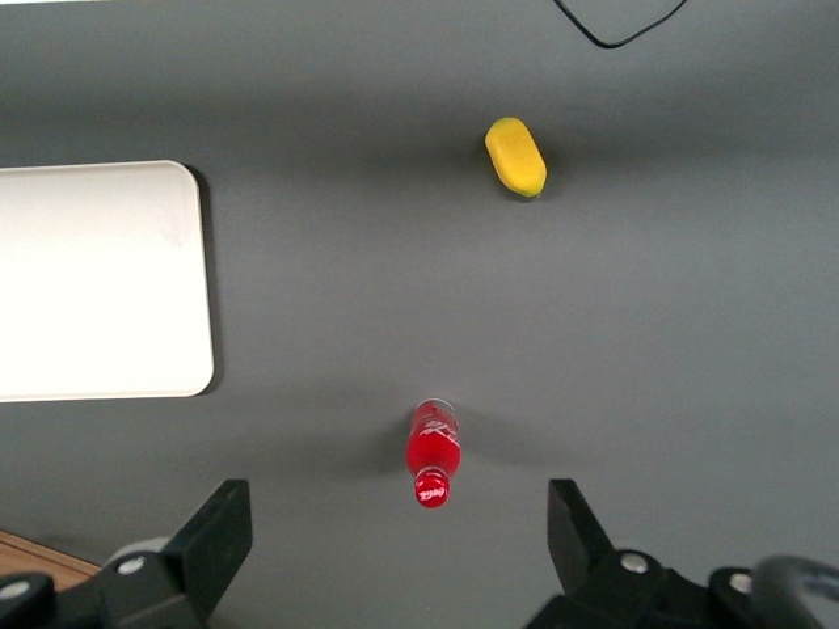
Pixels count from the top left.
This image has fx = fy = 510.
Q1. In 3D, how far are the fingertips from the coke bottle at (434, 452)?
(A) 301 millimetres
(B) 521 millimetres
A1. (A) 301 millimetres

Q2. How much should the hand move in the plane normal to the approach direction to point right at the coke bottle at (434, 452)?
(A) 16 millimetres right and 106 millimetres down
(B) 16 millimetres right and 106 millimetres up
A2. (A) 16 millimetres right and 106 millimetres down

